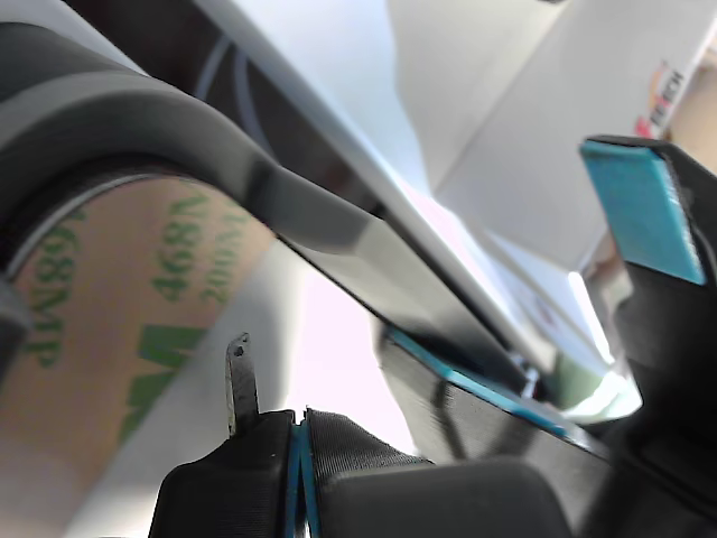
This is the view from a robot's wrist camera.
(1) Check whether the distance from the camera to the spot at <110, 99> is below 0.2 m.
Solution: Yep.
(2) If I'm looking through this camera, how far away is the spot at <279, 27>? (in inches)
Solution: 9.2 in.
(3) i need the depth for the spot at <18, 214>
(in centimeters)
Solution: 8.7 cm.
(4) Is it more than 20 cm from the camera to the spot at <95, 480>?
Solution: Nope.
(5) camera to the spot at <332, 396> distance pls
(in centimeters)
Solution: 15.0 cm.
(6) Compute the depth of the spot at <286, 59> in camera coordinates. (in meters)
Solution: 0.244 m.
